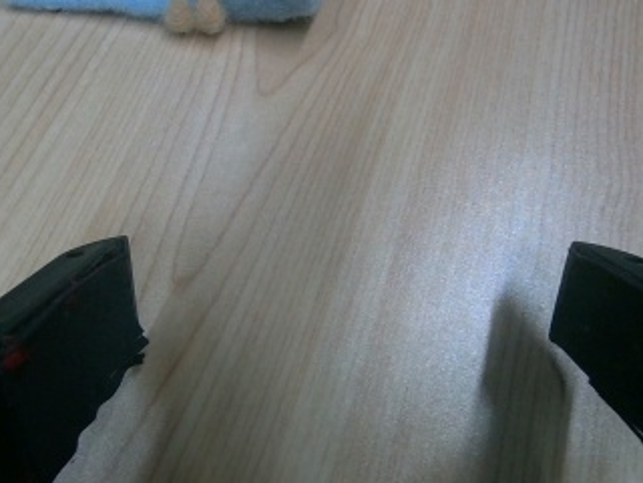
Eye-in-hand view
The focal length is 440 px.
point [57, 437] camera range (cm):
6.0
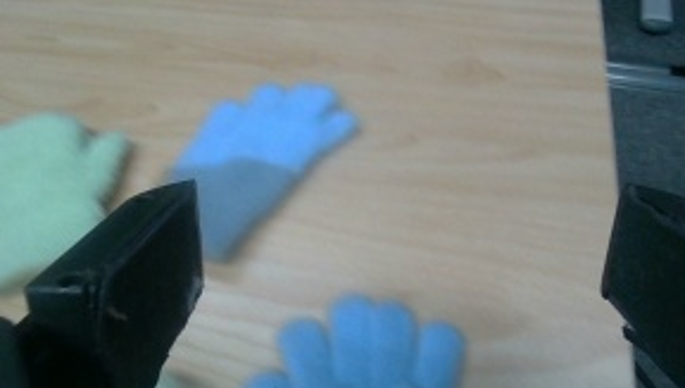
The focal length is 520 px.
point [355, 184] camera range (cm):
27.9
